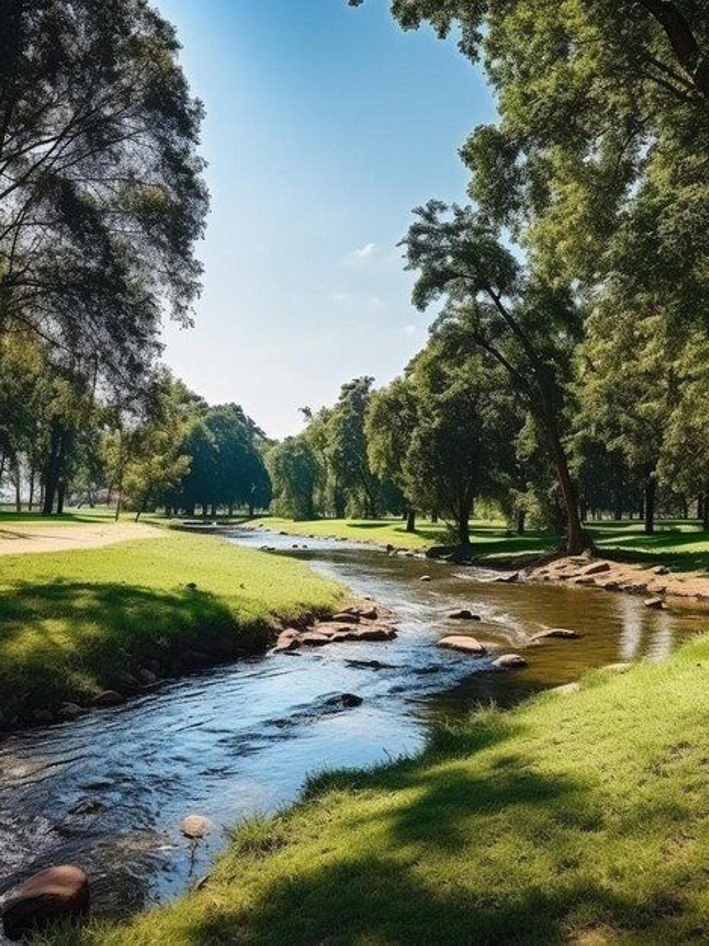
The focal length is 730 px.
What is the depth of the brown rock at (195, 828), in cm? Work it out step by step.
Opposite edges: (180, 826), (210, 826)
Physical size ~ 29.0 cm
Size in the image = 210 - 180 = 30 px
Distance = focal length * physical size / size in the image = 730 * 29.0 / 30 = 705.7 cm
